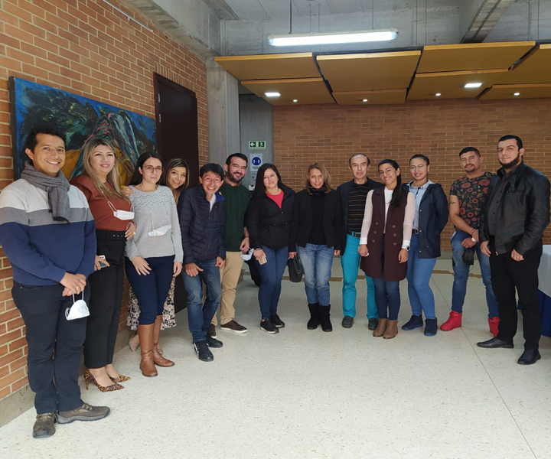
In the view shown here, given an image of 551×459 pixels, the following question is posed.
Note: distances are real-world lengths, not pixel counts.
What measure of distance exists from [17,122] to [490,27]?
17.2 feet

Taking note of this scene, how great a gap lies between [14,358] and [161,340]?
58.8 inches

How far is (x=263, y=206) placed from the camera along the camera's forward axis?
3977 mm

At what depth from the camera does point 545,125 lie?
8.06 metres

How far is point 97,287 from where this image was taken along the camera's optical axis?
2.85 metres

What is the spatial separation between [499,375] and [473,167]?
1893 mm

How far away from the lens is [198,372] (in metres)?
3.33

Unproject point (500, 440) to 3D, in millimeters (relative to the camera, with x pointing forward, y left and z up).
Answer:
(2396, -1280, -1201)

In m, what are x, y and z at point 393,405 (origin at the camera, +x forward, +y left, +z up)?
(2.80, -0.79, -1.17)

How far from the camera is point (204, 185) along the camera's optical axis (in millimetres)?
3584

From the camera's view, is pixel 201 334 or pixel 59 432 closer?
pixel 59 432

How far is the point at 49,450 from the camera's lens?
2.34 m

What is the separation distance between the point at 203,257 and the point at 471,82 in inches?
215

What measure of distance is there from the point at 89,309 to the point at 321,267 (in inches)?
83.9

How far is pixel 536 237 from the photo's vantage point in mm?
3215

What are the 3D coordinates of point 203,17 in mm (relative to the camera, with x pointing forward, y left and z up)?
(5383, 926, 2718)

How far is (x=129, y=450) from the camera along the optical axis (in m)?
2.34

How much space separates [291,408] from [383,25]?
5.45m

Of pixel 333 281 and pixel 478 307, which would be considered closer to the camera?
pixel 478 307

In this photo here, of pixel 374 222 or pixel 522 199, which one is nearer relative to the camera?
pixel 522 199

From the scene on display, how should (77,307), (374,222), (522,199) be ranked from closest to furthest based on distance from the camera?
1. (77,307)
2. (522,199)
3. (374,222)

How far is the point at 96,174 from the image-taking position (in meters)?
2.84

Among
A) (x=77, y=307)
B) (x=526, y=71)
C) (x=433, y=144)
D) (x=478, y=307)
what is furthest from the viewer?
(x=433, y=144)
